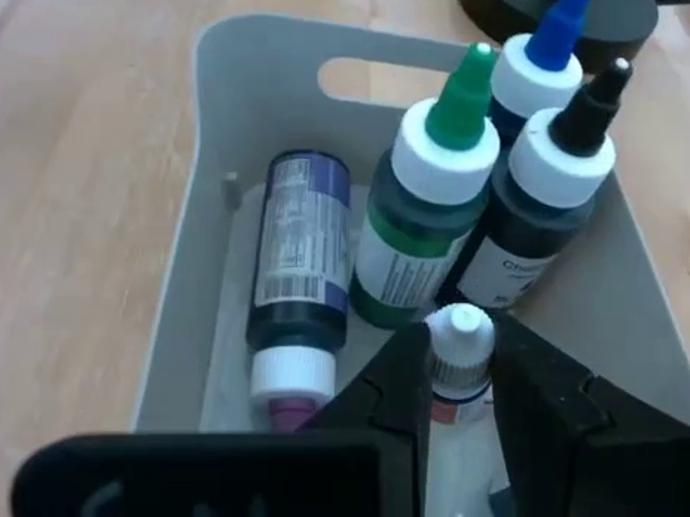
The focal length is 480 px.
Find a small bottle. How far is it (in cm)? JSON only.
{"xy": [429, 184], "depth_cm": 12.5}
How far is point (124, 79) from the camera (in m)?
0.24
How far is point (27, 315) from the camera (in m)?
0.17
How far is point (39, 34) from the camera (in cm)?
24.4
